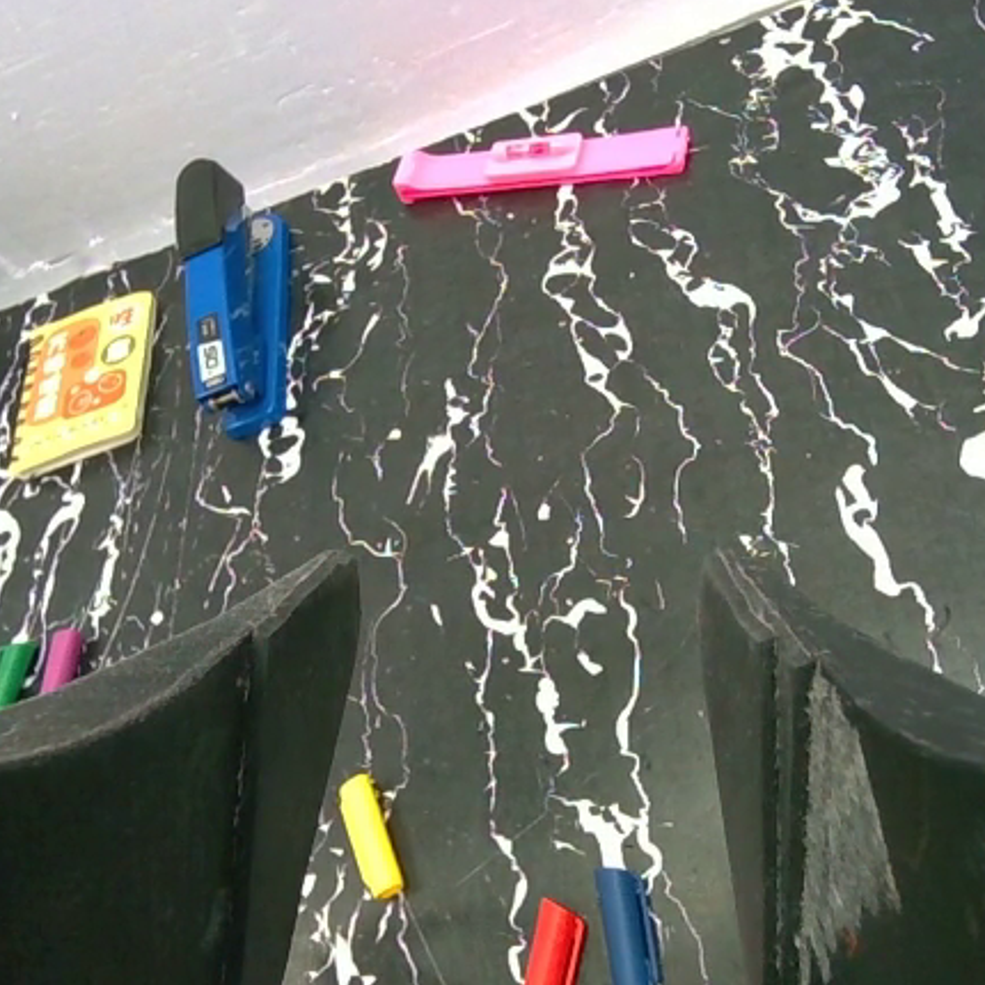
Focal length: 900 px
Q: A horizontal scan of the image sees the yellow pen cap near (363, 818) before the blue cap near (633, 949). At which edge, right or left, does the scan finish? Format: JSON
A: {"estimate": "right"}
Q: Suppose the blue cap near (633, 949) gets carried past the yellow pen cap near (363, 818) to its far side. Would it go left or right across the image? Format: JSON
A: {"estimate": "left"}
